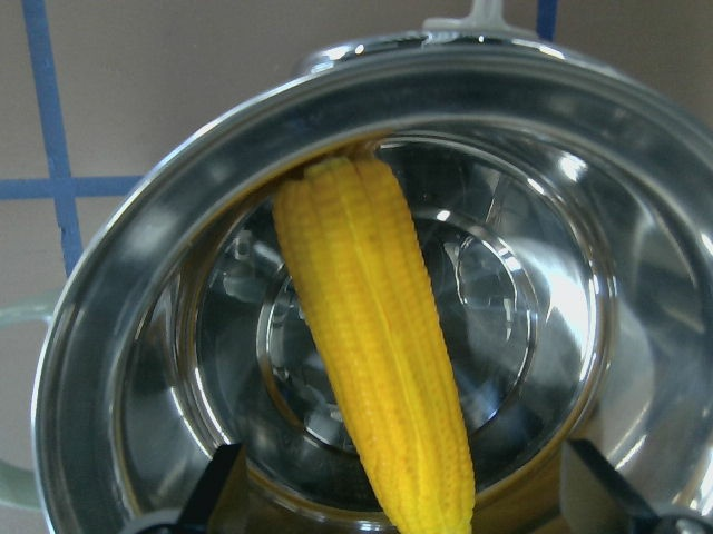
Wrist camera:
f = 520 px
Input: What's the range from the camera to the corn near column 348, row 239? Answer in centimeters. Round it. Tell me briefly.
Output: Measured from the camera, the corn near column 348, row 239 is 18 centimeters away.
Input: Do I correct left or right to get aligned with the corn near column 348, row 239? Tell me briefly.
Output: The lateral correction needed for the corn near column 348, row 239 is to the left.
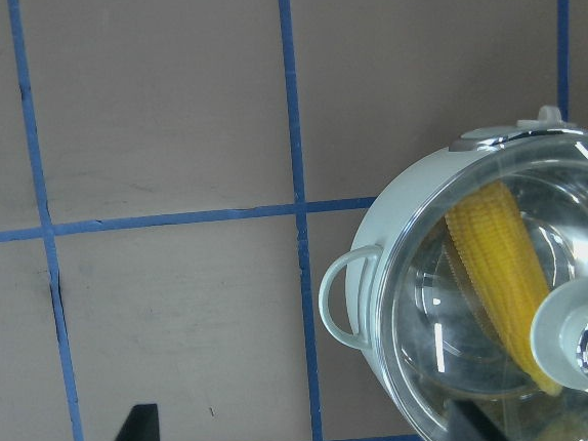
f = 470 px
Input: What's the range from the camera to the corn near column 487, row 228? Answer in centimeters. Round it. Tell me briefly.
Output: Measured from the camera, the corn near column 487, row 228 is 35 centimeters away.
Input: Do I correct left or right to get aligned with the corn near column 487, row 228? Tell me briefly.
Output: The lateral correction needed for the corn near column 487, row 228 is to the right.
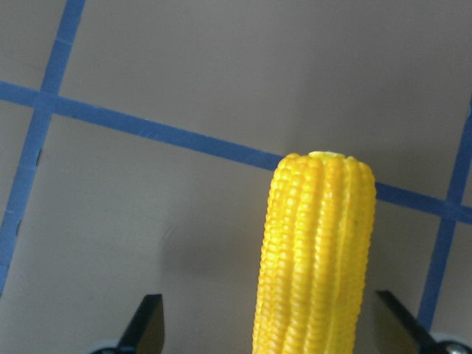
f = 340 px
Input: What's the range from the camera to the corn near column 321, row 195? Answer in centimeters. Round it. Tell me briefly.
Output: Measured from the camera, the corn near column 321, row 195 is 15 centimeters away.
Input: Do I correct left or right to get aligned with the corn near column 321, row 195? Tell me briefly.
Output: The lateral correction needed for the corn near column 321, row 195 is to the right.
